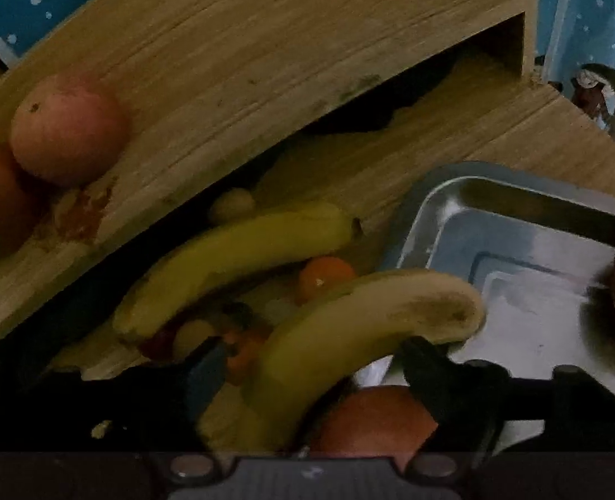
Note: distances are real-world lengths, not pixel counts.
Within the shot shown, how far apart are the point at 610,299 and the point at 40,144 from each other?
294 mm

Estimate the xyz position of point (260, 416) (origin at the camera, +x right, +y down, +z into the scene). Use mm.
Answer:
(-20, 68, 159)

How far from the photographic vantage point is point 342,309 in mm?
157

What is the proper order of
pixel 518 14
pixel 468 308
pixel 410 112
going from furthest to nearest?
pixel 410 112 > pixel 518 14 > pixel 468 308

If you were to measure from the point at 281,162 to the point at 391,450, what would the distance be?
18.8 centimetres

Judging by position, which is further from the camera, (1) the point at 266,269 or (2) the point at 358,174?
(2) the point at 358,174

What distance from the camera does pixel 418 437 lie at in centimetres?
12.6

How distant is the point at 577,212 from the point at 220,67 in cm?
20.7

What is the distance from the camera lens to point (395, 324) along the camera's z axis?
0.154 metres

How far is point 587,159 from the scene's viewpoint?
0.633ft

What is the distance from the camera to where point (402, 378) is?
0.181 metres

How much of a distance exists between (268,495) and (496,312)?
16.1cm

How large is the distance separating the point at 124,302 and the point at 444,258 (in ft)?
0.542

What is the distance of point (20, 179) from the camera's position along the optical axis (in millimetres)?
192

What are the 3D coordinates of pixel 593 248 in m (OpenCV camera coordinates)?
(0.145, -0.001, 0.173)

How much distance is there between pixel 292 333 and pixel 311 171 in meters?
0.121

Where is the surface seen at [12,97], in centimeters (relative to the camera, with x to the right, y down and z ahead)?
(-18.4, -9.4, 19.5)

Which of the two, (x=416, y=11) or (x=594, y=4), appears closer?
(x=416, y=11)

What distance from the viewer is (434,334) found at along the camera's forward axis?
0.157m

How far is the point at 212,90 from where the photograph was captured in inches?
8.22

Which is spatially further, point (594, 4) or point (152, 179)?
point (594, 4)

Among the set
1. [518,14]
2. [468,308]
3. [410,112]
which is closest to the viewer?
[468,308]

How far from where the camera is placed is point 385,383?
18.1 cm
